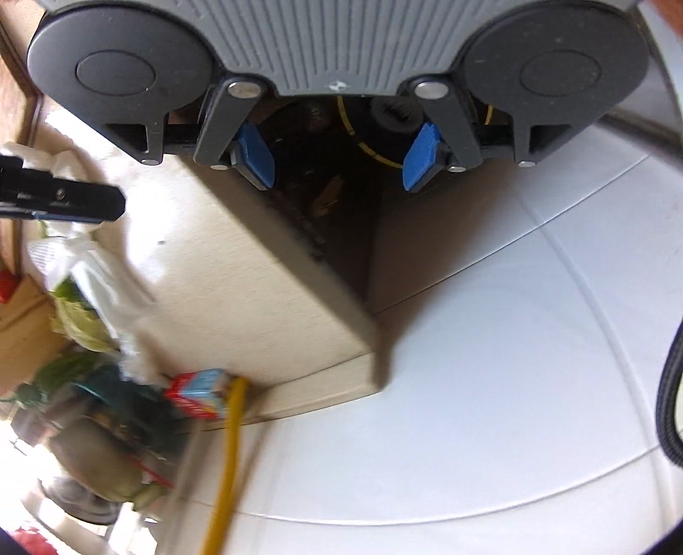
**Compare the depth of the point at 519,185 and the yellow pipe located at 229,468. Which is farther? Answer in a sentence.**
Between the point at 519,185 and the yellow pipe located at 229,468, the one lying at greater depth is the point at 519,185.

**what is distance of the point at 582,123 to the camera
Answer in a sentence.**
In this image, the depth of the point at 582,123 is roughly 6.0 centimetres.

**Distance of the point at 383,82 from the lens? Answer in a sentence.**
Along the camera's viewing axis, the point at 383,82 is 5.7 centimetres out.

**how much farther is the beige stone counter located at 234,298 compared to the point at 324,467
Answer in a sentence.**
Seen from the camera, the beige stone counter located at 234,298 lies further off than the point at 324,467 by about 4.8 centimetres.

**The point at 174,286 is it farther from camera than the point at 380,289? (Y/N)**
N

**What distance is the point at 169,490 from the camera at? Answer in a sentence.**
The distance between the lens and the point at 169,490 is 30.9 centimetres.

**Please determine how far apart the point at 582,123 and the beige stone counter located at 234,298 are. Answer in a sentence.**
The Euclidean distance from the point at 582,123 to the beige stone counter located at 234,298 measures 29.3 centimetres.

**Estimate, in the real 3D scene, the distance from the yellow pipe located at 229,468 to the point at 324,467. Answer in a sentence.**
The straight-line distance between the yellow pipe located at 229,468 and the point at 324,467 is 12.9 centimetres.

